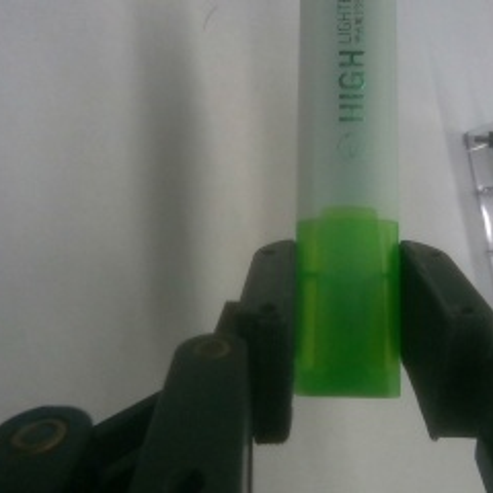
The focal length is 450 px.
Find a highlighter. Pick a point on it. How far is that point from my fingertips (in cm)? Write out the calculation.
Where the fingertips would meet: pixel (342, 281), depth: about 11.2 cm
Highlighter: pixel (348, 136), depth: about 9.2 cm
Ahead = object depth - fingertip depth = 9.2 - 11.2 = -2.0 cm
Right of the fingertips: about 0.0 cm
Down from the fingertips: about -3.1 cm
Distance = sqrt(ahead^2 + right^2 + down^2) = sqrt((-2.0)^2 + 0.0^2 + (-3.1)^2) = 3.7 cm
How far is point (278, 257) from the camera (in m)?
0.09
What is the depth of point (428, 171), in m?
0.26
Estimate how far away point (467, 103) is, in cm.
32.2
